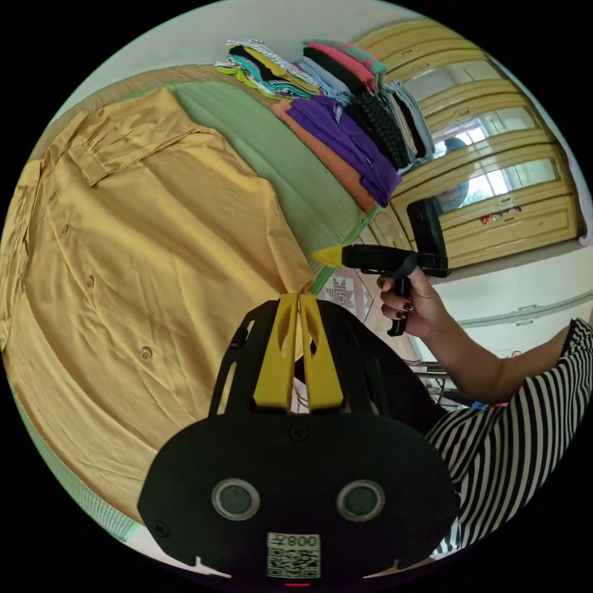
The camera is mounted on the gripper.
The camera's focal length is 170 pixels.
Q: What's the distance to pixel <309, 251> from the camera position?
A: 27.9 centimetres.
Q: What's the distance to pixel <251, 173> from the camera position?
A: 23.6 centimetres.
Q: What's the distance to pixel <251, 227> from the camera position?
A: 23.5 centimetres.
